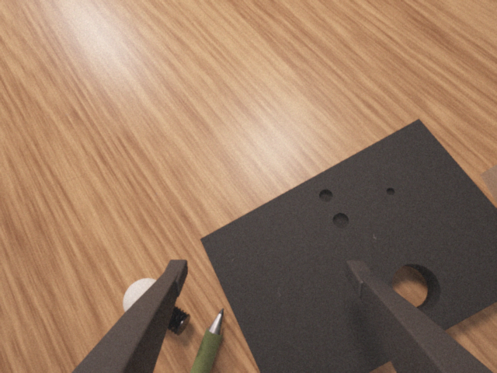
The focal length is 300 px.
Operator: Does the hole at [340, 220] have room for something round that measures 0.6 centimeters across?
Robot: Yep
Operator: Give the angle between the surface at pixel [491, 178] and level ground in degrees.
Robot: 90
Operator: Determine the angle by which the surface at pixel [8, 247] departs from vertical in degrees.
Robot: 90
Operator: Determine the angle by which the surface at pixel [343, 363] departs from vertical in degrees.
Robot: 90
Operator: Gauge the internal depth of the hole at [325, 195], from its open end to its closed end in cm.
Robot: 0.4
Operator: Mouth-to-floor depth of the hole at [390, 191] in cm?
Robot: 0.3
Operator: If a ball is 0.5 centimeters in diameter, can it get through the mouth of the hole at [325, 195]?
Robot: Yep
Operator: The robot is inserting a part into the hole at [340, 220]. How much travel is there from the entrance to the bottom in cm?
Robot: 0.4
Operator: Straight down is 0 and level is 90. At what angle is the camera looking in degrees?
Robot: 20
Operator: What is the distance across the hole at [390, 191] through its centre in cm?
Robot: 0.5
